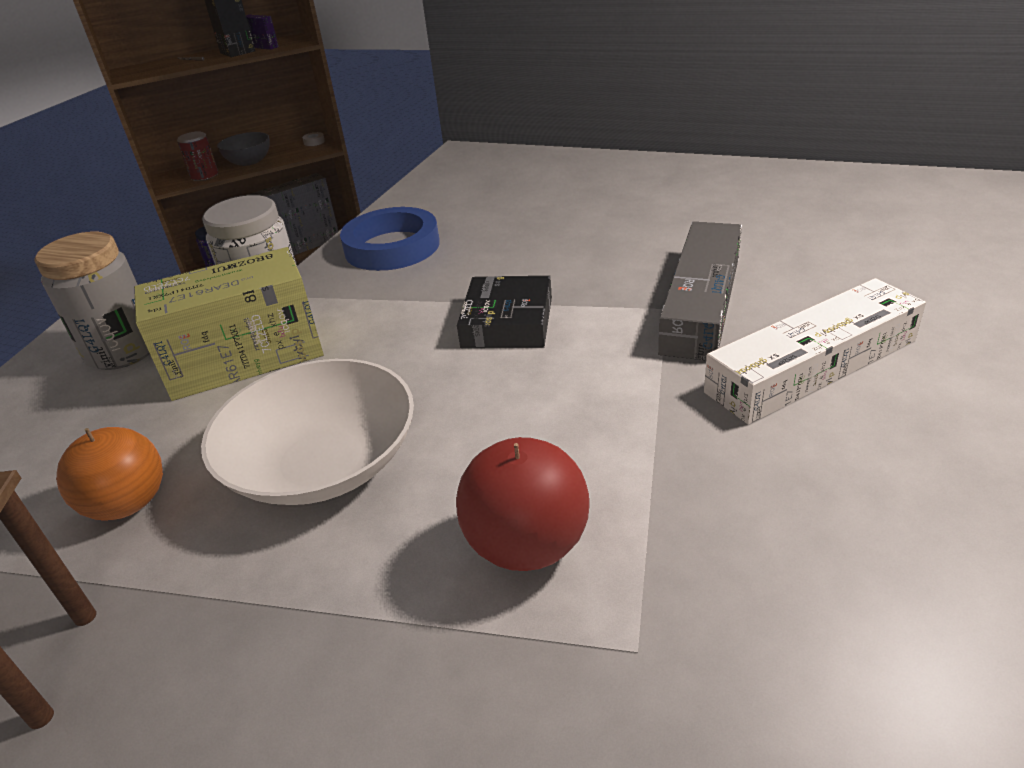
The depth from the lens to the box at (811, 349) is 55.9 centimeters.
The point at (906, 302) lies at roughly 59.7 centimeters from the camera.
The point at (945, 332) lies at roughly 62.4 centimeters from the camera.
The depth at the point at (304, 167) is 227.0 centimeters.
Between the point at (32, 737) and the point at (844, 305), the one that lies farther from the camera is the point at (844, 305).
